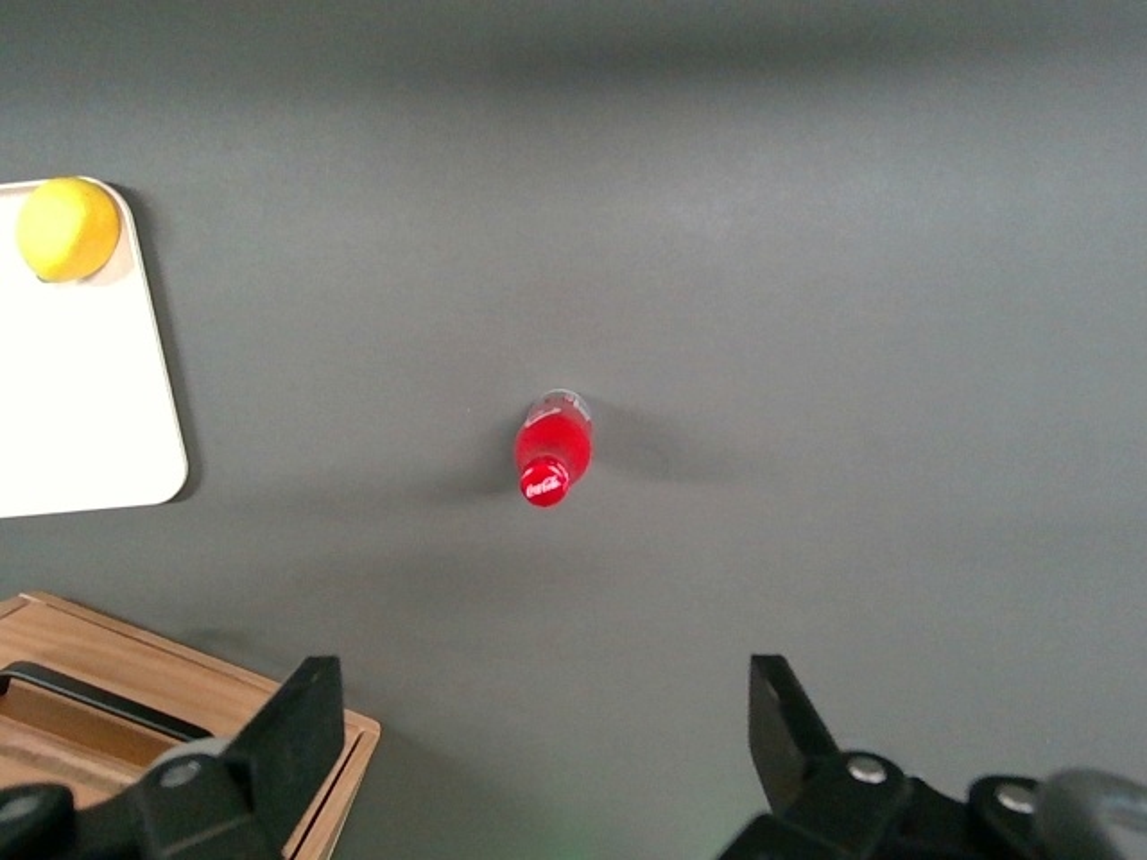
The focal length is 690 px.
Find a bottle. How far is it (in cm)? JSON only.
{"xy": [556, 438], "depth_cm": 45.6}
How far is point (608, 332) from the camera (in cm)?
56.8
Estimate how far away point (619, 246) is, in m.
0.557
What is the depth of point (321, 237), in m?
0.558
